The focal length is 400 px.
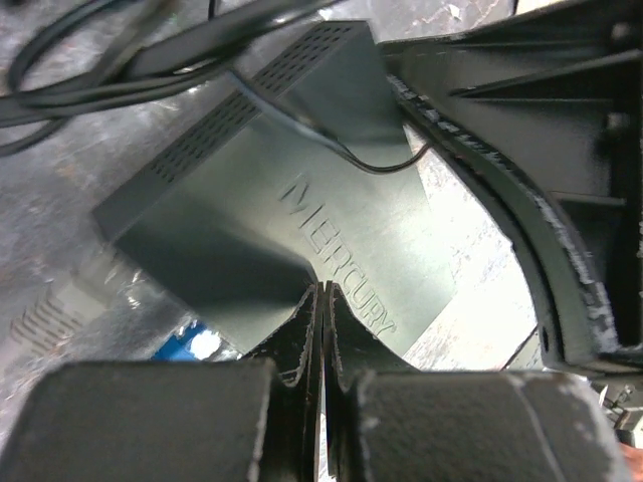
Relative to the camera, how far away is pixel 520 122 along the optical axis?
0.378 feet

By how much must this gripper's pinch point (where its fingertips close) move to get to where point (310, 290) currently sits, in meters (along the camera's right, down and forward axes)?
(-0.004, -0.002, -0.013)

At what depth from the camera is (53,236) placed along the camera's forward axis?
11.1 cm

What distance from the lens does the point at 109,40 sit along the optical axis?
10.2cm

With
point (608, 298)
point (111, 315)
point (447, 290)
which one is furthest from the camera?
point (447, 290)

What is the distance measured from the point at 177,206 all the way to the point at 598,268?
0.336 feet

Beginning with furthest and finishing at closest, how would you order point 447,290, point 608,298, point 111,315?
point 447,290 → point 111,315 → point 608,298

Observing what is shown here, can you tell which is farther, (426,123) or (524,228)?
(426,123)

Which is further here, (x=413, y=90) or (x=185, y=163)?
(x=413, y=90)

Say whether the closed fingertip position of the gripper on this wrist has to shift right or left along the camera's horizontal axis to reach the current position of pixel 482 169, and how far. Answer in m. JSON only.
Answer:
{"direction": "right", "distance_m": 0.048}

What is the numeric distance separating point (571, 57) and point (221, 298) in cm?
12.9

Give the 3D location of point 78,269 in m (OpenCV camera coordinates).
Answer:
(-0.076, 0.008, 0.119)

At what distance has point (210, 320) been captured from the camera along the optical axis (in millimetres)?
124

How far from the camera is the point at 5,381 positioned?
0.390ft

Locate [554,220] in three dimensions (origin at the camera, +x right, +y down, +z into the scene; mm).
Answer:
(54, -5, 93)

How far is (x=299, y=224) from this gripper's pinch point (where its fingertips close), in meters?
0.031

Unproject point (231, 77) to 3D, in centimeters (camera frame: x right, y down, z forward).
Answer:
(-3.0, -5.2, 12.2)

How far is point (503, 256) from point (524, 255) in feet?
0.679

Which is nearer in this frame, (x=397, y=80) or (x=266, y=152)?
(x=266, y=152)

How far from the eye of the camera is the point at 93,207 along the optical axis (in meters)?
0.115

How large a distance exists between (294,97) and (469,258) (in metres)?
0.202

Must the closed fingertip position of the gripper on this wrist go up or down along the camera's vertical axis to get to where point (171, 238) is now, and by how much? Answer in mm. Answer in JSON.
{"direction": "up", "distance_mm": 20}

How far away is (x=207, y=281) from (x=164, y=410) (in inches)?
3.50

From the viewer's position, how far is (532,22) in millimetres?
120

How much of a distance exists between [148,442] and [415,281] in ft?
0.585

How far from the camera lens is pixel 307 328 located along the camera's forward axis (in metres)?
0.100

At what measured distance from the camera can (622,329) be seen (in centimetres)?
8.1
